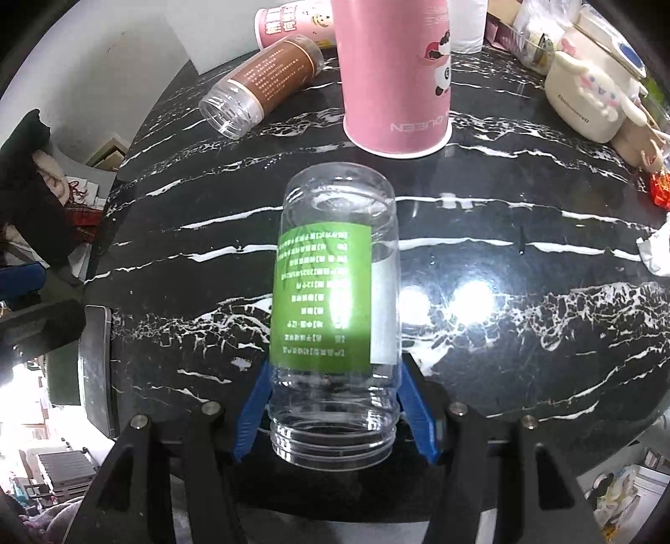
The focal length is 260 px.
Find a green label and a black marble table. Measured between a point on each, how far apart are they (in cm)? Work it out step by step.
Green label: at (330, 293), depth ≈ 9.0 cm
Black marble table: at (523, 356), depth ≈ 12.1 cm
Difference in the image plane ≈ 12.2 cm
Depth difference = 12.1 - 9.0 = 3.1 cm
Distance = √(difference in the image plane² + depth difference²) = √(12.2² + 3.1²) = 12.6 cm
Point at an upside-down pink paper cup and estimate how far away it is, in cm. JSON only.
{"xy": [393, 75], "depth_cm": 10.2}
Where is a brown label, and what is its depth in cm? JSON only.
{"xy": [260, 84], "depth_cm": 15.8}
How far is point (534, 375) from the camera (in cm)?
11.6
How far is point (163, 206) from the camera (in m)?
0.21
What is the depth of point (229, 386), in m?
0.15
